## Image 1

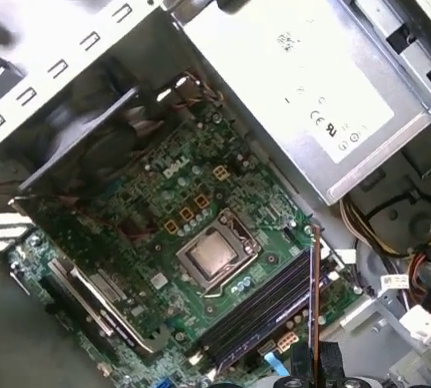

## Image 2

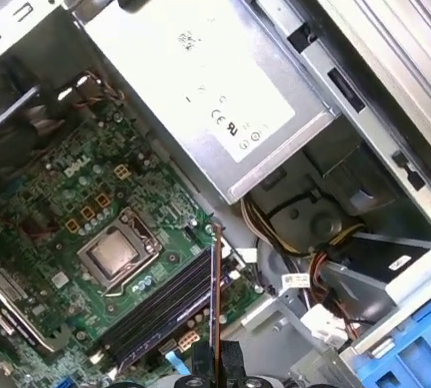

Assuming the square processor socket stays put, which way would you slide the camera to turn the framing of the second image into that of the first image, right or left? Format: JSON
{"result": "left"}
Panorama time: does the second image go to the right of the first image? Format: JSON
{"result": "yes"}
